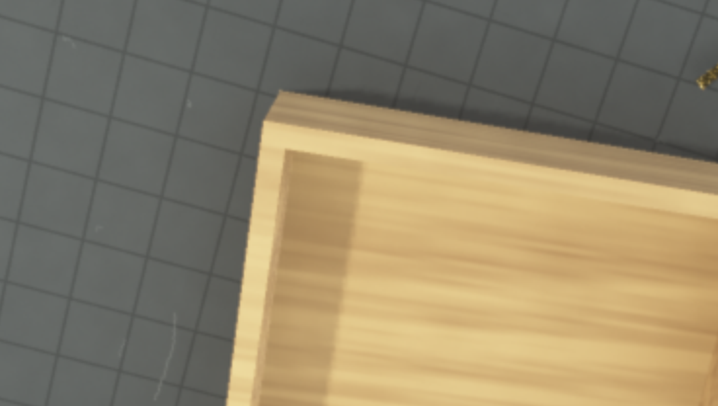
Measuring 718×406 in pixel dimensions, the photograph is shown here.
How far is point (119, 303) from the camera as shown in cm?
36.9

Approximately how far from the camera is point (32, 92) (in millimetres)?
352

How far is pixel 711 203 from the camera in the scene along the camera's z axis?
30.7cm

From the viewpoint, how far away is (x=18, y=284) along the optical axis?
14.51 inches

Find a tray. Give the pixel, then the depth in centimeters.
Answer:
(500, 381), 36.9 centimeters

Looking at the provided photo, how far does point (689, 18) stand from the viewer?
0.338 metres

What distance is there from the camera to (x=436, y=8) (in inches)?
13.41

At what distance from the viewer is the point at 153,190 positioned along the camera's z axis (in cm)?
35.9
